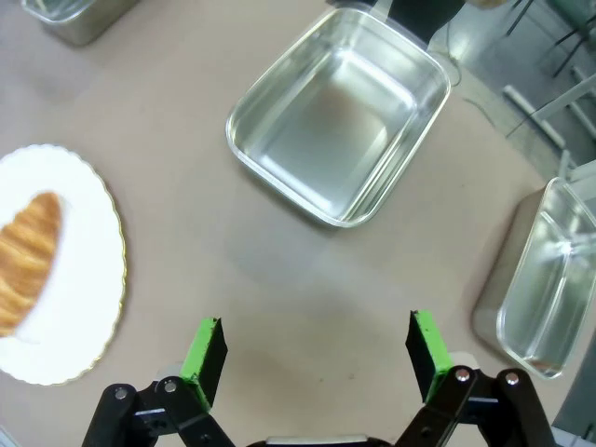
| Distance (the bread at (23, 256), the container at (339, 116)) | 31 centimetres |
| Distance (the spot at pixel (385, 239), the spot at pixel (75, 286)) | 27 centimetres |
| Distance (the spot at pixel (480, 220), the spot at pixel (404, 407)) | 20 centimetres |
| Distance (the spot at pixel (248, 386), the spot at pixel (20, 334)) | 22 centimetres |
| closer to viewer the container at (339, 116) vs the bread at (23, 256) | The bread |
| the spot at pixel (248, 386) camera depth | 26 centimetres |
